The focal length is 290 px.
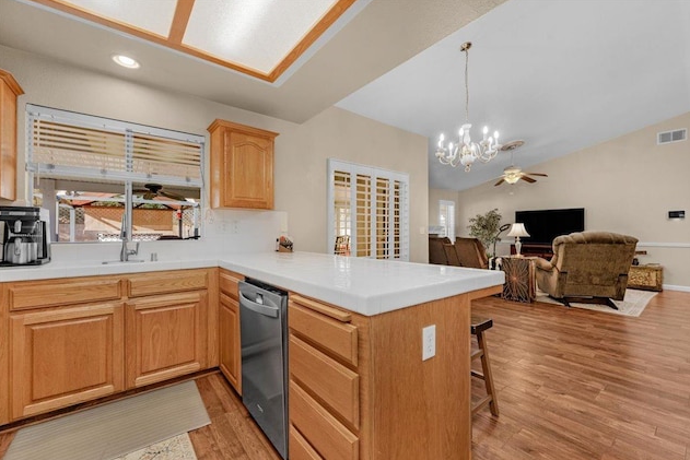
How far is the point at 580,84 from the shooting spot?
4.25 m

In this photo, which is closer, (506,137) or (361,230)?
(361,230)

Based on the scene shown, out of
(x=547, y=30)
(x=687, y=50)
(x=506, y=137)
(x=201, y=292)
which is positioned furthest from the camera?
(x=506, y=137)

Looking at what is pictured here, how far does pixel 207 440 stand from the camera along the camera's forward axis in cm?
161

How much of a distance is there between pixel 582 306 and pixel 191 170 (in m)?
5.64

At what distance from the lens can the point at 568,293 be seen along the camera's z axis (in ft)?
14.3

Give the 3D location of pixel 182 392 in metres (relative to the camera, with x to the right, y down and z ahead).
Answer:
(-1.19, 1.19, 2.10)

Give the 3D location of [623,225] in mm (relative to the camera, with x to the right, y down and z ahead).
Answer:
(6043, -99, 6158)

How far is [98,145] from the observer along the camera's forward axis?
7.88 feet

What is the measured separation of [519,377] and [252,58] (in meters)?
3.28

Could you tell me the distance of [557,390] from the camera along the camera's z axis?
206 centimetres

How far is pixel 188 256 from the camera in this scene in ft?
8.86

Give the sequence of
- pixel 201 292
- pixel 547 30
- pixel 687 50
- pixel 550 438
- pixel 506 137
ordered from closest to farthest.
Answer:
pixel 550 438
pixel 201 292
pixel 547 30
pixel 687 50
pixel 506 137

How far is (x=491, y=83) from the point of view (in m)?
3.92

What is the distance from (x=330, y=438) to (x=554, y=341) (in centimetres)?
298

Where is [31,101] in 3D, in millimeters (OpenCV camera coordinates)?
(-2342, -965, 2149)

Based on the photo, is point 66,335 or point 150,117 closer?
point 66,335

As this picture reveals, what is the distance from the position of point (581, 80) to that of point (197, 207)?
544 centimetres

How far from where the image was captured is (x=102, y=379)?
1902 millimetres

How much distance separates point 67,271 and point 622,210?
29.3 feet

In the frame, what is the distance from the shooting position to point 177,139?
2724 mm

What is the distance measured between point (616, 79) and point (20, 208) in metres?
6.90

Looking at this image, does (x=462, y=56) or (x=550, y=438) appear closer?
(x=550, y=438)
